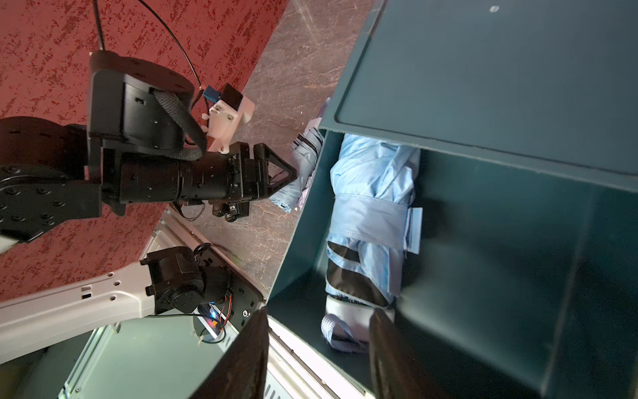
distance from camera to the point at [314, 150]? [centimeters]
36.8 centimeters.
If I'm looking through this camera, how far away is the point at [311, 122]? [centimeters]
Close to 40.5 centimeters.
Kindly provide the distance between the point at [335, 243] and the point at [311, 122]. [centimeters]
It comes to 28.1 centimeters.
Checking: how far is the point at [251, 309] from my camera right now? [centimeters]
40.4 centimeters from the camera.
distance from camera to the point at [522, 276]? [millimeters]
Maybe 156 millimeters.
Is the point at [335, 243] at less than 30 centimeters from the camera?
Yes
